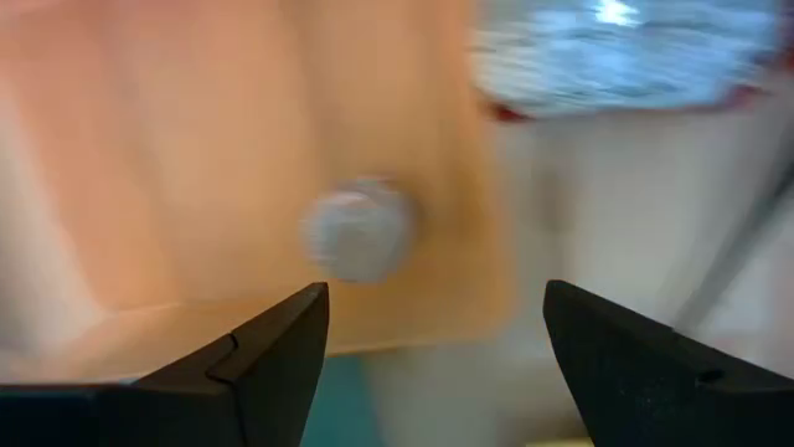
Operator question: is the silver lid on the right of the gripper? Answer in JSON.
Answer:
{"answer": false}
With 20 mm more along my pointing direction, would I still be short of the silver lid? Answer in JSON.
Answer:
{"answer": true}
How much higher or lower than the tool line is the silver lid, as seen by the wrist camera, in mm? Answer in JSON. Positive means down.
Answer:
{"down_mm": -3}
